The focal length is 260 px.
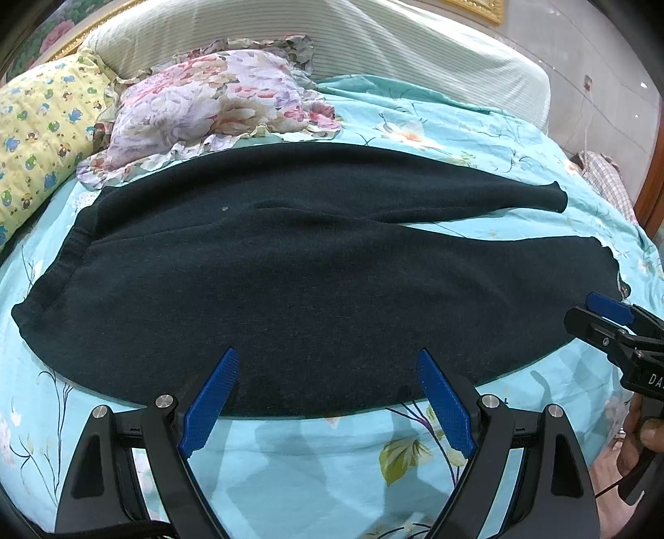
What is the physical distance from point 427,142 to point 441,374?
1.311ft

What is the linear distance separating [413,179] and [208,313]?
25.7 cm

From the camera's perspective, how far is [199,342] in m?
0.136

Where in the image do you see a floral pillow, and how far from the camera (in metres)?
(215, 103), 0.319 metres

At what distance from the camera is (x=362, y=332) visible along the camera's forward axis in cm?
14.7

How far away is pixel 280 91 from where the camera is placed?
1.161 feet

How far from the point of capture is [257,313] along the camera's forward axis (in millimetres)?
151

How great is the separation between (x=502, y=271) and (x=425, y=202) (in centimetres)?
10.8

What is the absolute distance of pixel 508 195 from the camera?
25.6cm

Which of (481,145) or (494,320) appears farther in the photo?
(481,145)

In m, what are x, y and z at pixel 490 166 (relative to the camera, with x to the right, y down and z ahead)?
(0.245, -0.169, 0.300)

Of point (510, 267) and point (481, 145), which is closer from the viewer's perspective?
point (510, 267)

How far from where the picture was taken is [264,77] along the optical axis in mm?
347

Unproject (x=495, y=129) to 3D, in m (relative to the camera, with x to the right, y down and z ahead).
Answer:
(0.439, -0.389, 0.473)

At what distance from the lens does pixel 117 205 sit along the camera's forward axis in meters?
0.206

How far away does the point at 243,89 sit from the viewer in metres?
0.333

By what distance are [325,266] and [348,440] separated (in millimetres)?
110

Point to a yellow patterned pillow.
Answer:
(38, 136)

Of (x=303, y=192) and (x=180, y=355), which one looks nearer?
(x=180, y=355)

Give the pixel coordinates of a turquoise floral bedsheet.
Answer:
[314,456]
